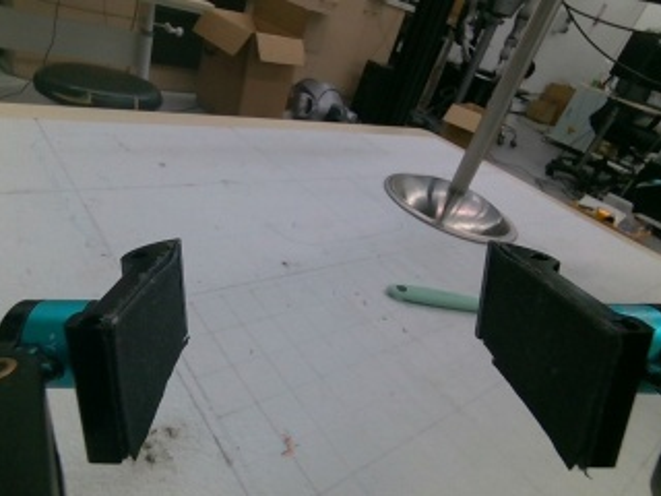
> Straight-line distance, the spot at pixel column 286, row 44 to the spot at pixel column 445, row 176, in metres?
About 1.83 meters.
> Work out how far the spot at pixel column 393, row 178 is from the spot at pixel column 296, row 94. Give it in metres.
About 2.30 meters.
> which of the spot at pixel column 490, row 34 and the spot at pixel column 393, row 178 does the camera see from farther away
The spot at pixel column 490, row 34.
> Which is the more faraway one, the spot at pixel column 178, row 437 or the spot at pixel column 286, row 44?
The spot at pixel column 286, row 44.
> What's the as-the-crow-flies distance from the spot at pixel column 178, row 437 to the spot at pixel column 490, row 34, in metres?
About 3.84 meters.
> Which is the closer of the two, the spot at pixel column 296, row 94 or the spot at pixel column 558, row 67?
The spot at pixel column 296, row 94.
